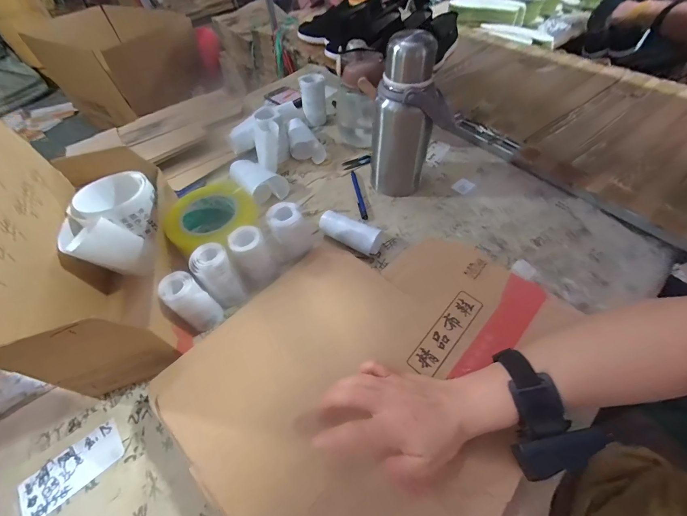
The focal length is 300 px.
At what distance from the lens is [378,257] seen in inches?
19.18

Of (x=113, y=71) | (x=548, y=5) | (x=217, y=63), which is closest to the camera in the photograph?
(x=548, y=5)

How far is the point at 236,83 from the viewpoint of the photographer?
2118 mm

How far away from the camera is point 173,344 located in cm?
36.1

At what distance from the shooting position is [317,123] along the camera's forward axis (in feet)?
2.45

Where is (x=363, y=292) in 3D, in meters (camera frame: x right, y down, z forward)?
(0.026, 0.047, 0.405)

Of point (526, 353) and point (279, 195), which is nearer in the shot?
point (526, 353)

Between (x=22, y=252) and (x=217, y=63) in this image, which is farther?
(x=217, y=63)

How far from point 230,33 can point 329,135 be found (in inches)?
68.61

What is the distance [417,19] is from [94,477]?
4.150 ft

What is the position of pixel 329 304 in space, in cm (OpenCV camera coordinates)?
(-1.9, 6.1, 39.9)

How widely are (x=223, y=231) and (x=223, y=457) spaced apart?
0.911ft

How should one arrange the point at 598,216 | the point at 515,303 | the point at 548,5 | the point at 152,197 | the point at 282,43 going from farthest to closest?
the point at 548,5
the point at 282,43
the point at 598,216
the point at 152,197
the point at 515,303

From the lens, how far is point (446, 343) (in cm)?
36.3

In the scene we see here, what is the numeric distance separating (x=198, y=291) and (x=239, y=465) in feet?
0.63

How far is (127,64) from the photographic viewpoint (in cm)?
184.3

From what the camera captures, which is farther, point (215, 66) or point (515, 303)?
point (215, 66)

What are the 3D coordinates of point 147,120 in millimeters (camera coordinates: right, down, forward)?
(-552, -386, 848)

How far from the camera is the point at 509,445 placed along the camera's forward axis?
293 millimetres

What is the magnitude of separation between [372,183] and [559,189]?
1.176 feet

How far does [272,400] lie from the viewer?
327mm

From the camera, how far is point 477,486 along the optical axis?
0.951 ft

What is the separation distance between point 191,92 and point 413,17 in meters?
1.90
